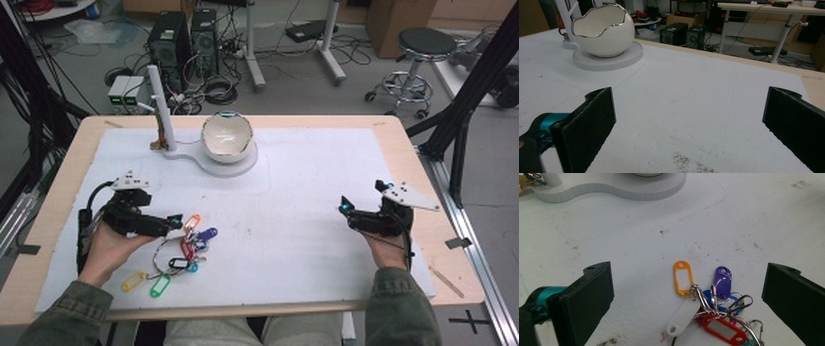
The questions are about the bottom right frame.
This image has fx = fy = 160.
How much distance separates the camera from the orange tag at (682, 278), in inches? 7.7 inches
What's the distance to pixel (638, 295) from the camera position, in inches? 7.0 inches
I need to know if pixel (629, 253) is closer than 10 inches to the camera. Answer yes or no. Yes
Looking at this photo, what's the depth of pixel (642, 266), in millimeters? 197 millimeters
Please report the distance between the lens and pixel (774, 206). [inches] 11.7 inches
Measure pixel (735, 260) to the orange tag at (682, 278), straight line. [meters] 0.085 meters
